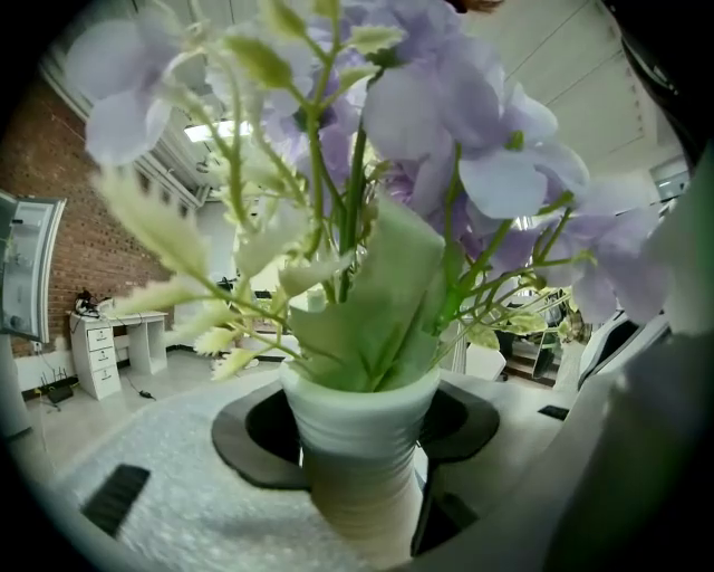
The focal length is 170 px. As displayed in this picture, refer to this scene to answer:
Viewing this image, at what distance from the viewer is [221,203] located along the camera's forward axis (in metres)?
2.368
